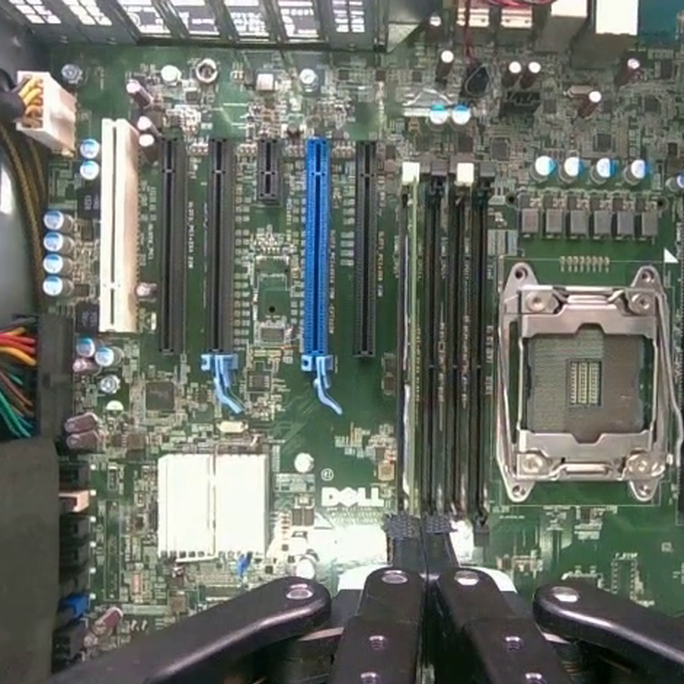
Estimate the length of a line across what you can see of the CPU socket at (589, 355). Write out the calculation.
Actual span: about 8.4 cm
Opposite edges: (589, 287), (589, 480)
Span in the image = 480 - 287 = 193 px
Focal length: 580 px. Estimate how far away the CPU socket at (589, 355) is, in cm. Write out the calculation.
Depth = focal length * actual span / span in the image = 580 * 8.4 / 193 = 25.2 cm
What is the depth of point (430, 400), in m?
0.247
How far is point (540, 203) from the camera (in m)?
0.250
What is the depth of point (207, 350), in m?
0.240
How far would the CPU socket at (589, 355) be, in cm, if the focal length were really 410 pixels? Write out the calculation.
Depth = focal length * actual span / span in the image = 410 * 8.4 / 193 = 17.8 cm
